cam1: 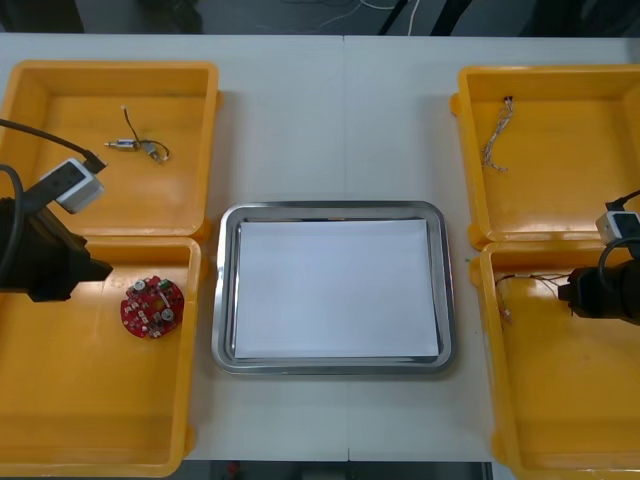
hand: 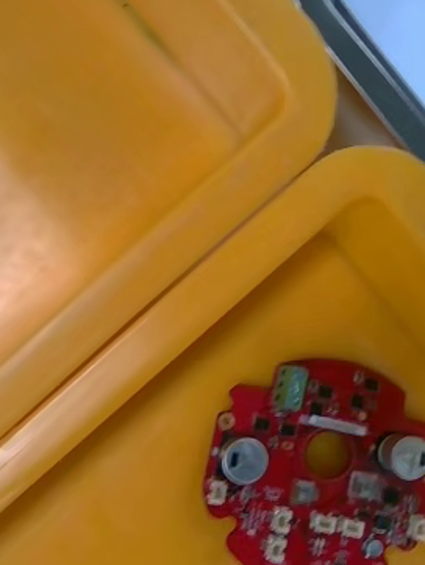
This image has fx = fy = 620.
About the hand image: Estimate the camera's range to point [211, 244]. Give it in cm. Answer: 17.2 cm
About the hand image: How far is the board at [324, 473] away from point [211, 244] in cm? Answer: 11.5 cm
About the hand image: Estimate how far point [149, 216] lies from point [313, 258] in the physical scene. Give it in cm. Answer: 6.5 cm
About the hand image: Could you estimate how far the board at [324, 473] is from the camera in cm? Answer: 23.5 cm
